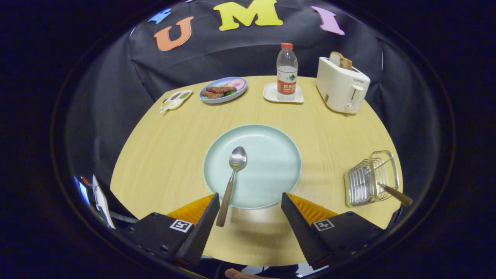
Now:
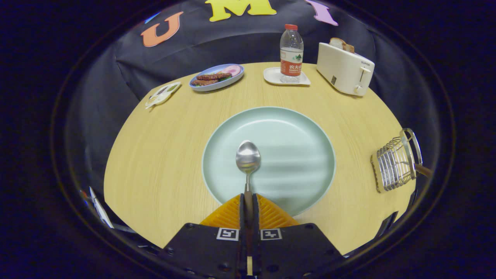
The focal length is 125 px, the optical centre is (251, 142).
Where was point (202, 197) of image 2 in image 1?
[200, 188]
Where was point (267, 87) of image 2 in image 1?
[264, 104]
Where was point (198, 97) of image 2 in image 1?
[206, 108]
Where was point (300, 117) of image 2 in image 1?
[283, 134]
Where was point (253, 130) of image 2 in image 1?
[245, 142]
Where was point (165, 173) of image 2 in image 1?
[174, 169]
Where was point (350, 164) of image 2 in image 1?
[321, 176]
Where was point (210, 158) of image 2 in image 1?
[210, 161]
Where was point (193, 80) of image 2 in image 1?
[203, 91]
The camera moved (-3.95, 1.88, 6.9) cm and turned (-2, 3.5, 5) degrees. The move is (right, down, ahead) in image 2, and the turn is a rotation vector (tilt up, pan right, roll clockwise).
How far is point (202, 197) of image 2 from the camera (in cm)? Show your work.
Same point in image 1: (200, 188)
Lens distortion: too large to triangulate
Depth ≈ 17.3 cm
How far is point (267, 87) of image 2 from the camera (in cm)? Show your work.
Same point in image 1: (264, 104)
Lens distortion: too large to triangulate
Depth ≈ 32.8 cm
